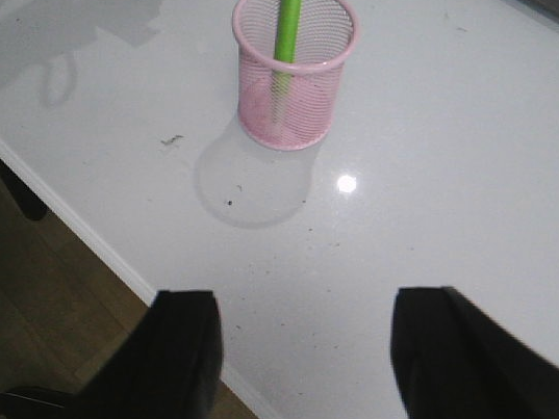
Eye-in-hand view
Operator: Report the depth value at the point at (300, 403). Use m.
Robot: 0.330 m
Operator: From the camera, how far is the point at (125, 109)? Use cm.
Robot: 43.0 cm
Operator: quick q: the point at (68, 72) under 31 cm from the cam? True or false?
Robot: false
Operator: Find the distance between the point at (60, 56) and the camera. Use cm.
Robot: 45.2 cm
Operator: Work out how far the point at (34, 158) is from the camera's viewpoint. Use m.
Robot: 0.402 m
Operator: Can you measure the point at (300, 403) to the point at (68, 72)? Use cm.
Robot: 33.0 cm
